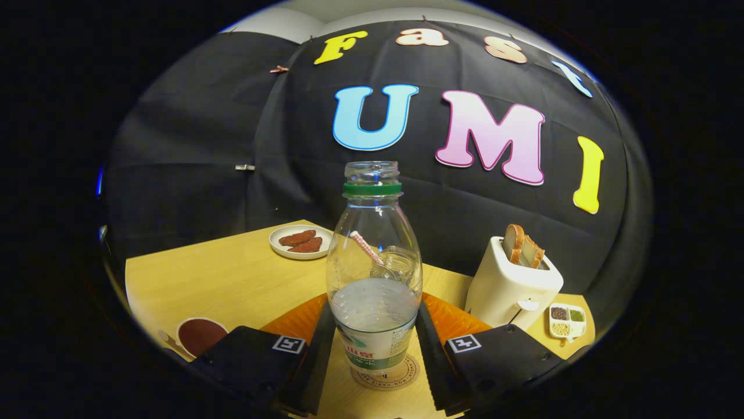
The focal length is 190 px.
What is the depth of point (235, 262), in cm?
38.0
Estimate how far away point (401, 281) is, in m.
0.091
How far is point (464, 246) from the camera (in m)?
0.534
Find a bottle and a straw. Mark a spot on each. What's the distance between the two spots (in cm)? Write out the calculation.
Bottle: at (373, 268), depth ≈ 8.8 cm
Straw: at (355, 236), depth ≈ 8.9 cm
Difference across the image ≈ 2.0 cm
Depth difference = 8.9 - 8.8 = 0.1 cm
Straight-line distance = sqrt(difference across the image^2 + depth difference^2) = sqrt(2.0^2 + 0.1^2) = 2.0 cm
